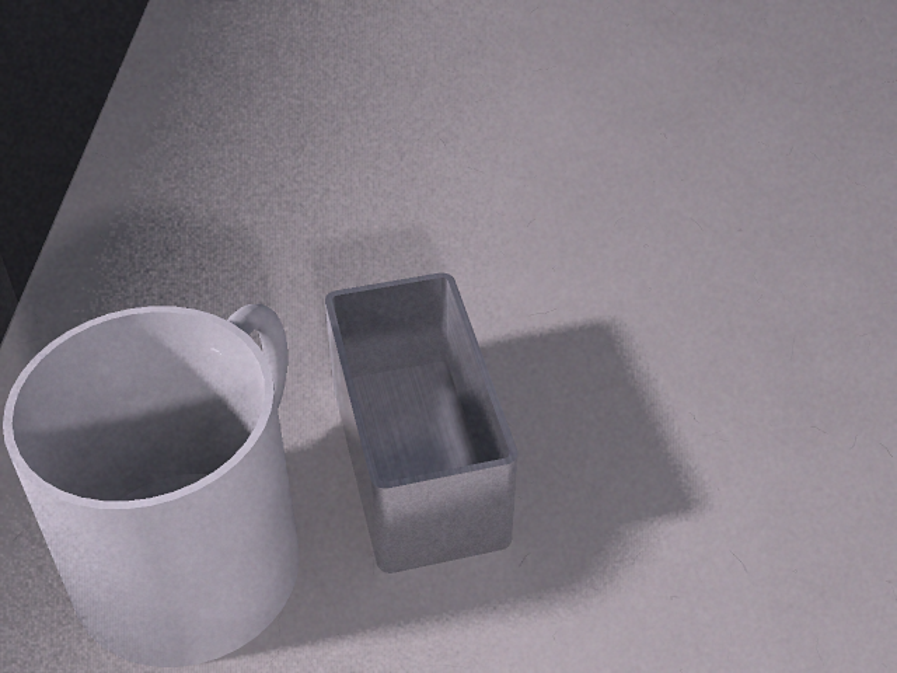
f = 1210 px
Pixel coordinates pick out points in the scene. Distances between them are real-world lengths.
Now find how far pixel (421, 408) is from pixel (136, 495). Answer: 12.5 cm
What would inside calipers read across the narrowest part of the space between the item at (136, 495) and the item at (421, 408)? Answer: 1.9 cm
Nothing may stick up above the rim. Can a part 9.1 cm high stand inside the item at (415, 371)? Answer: no
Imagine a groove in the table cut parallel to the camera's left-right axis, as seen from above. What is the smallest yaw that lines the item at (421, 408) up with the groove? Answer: 76 deg
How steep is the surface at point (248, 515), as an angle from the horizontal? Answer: 90 deg
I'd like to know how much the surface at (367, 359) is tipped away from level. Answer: 90 deg
